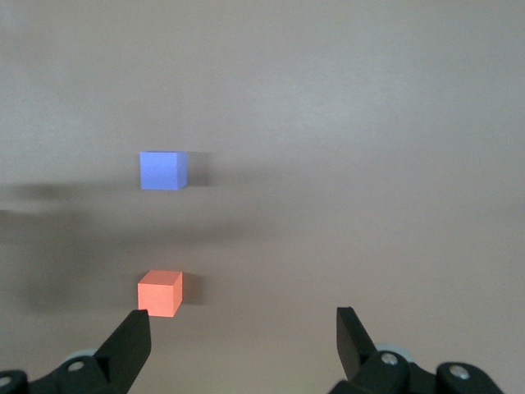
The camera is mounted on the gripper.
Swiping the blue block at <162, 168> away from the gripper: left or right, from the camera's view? left
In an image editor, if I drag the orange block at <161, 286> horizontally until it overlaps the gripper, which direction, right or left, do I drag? right
